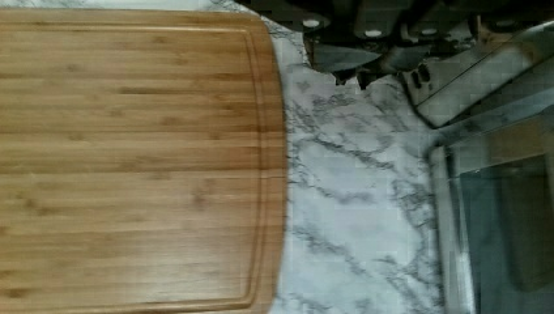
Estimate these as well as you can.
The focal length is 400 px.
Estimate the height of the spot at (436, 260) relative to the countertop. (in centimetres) 0.0 centimeters.
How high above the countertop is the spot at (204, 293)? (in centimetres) 1.8 centimeters.
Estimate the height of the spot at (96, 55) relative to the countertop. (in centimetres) 2.1 centimeters.
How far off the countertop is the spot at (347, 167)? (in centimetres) 0.0 centimeters.
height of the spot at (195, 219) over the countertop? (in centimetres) 1.9 centimeters.
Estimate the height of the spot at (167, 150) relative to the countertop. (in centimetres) 1.9 centimeters.
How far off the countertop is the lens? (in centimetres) 38.7 centimeters.
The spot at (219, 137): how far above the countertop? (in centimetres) 1.9 centimeters.
